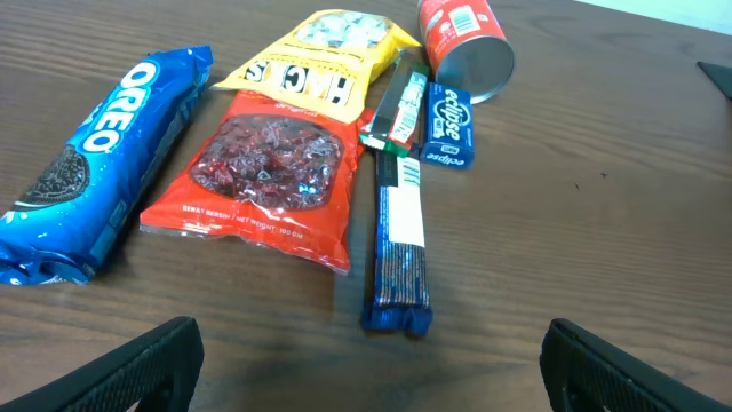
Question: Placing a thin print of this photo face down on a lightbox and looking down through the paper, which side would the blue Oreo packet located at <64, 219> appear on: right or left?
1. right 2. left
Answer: 1

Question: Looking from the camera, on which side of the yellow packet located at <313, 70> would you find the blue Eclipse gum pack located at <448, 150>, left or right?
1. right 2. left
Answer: 1

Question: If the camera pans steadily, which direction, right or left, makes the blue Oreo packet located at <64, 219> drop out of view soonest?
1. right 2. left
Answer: 1

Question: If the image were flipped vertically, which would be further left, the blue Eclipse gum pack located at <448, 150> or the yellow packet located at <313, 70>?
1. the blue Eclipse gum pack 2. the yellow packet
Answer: 2

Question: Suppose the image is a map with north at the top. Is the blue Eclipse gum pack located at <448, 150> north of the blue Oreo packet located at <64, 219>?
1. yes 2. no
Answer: 1

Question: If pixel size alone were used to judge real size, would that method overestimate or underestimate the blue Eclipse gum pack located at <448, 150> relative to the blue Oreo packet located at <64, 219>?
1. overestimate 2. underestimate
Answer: 2

